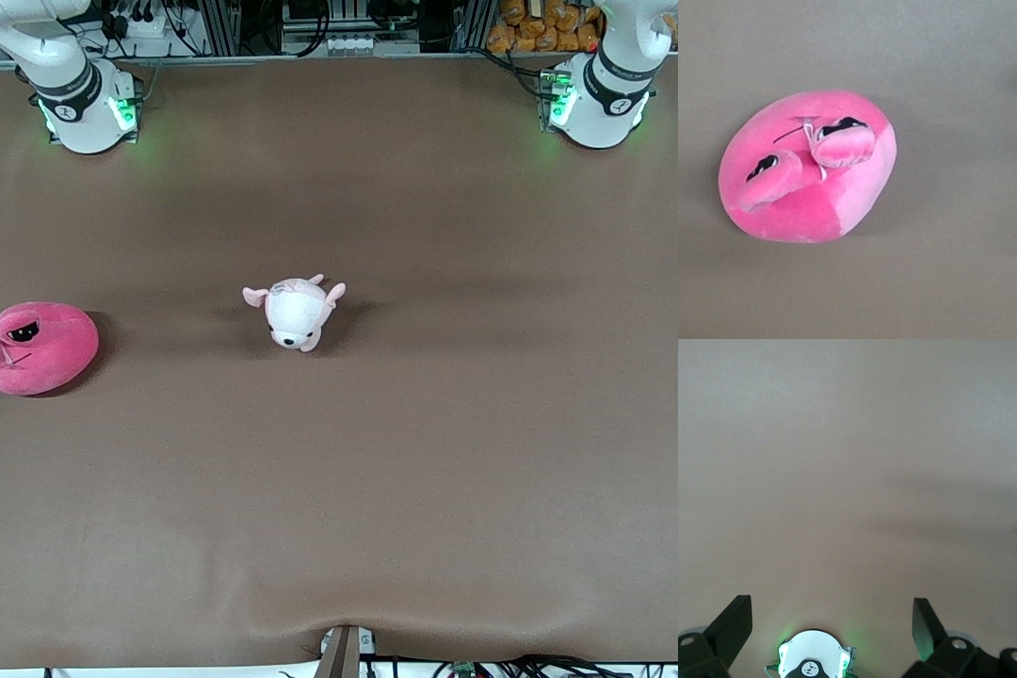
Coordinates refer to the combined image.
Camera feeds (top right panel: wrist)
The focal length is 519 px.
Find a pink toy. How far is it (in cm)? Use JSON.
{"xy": [806, 180], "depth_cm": 45.5}
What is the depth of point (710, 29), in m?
0.582
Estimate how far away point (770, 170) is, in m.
0.425
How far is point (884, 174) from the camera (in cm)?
51.9
